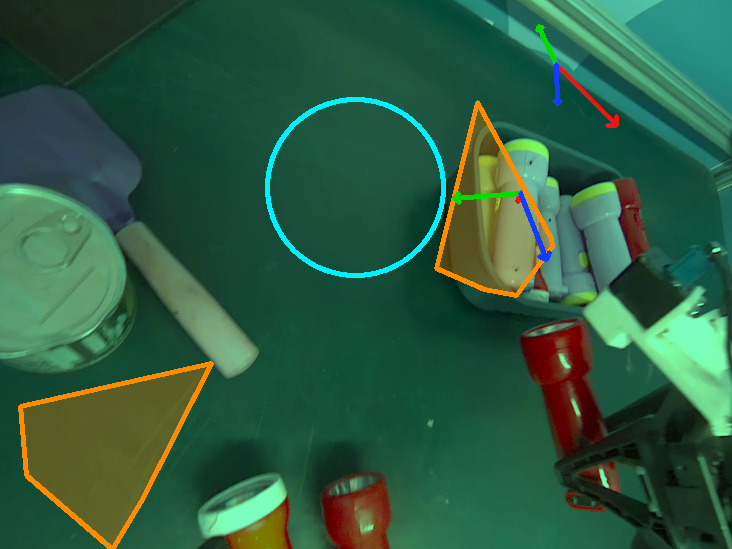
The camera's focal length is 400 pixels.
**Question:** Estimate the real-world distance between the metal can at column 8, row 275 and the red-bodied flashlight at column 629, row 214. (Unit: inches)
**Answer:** around 18.6 in

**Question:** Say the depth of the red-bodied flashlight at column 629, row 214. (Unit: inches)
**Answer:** around 15.0 in

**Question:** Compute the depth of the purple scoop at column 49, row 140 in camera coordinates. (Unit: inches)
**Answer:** around 10.6 in

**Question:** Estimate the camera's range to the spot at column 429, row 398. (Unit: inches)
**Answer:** around 13.0 in

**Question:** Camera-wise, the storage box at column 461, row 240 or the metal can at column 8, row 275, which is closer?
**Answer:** the metal can

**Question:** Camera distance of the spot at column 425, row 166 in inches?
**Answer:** around 15.5 in

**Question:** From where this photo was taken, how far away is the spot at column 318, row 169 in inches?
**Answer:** around 13.7 in

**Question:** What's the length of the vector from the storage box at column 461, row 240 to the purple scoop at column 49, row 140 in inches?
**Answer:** around 11.1 in

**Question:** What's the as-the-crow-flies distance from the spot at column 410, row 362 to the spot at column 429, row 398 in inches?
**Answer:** around 1.3 in

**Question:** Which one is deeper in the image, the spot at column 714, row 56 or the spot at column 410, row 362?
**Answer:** the spot at column 714, row 56

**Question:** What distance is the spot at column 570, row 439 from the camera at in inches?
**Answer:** around 9.4 in

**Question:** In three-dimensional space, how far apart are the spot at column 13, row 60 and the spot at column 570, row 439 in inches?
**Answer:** around 16.4 in

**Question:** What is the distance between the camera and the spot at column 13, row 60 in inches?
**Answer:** around 11.4 in

